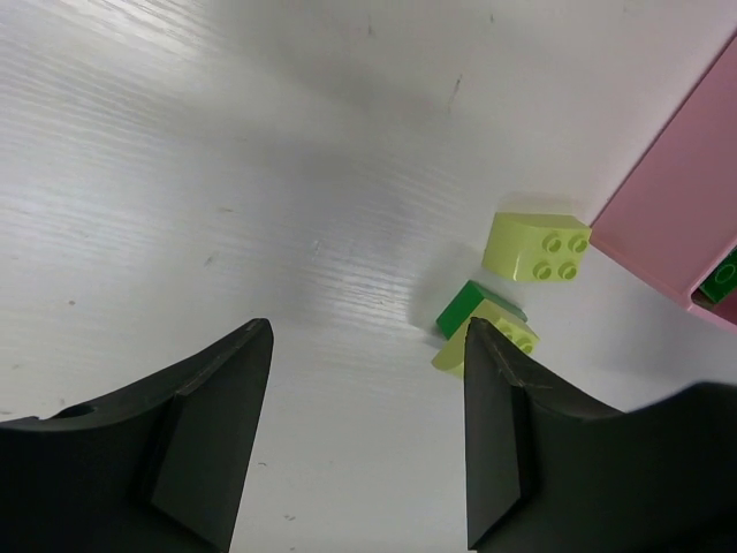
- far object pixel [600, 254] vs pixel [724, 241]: pixel [600, 254]
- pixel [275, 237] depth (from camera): 21.2 centimeters
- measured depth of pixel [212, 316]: 22.5 centimeters
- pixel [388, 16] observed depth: 17.8 centimeters
